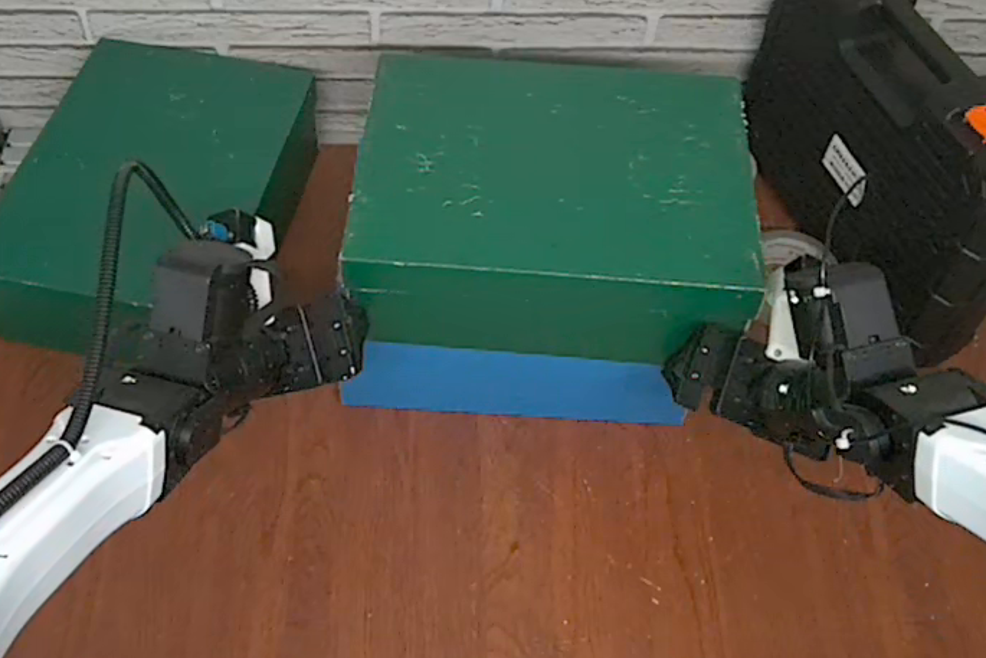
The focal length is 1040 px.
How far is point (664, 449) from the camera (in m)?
0.983
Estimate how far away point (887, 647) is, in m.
0.873
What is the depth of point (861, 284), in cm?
68.9
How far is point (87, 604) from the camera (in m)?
0.887
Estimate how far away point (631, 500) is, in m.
0.953
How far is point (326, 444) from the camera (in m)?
0.983
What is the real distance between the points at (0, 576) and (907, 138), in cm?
80.1
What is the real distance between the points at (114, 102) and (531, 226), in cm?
51.3
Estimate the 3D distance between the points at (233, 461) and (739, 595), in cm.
46.9
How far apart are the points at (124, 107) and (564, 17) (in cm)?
48.6
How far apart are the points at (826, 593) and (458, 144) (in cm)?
50.4
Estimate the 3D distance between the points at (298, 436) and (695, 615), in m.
0.390
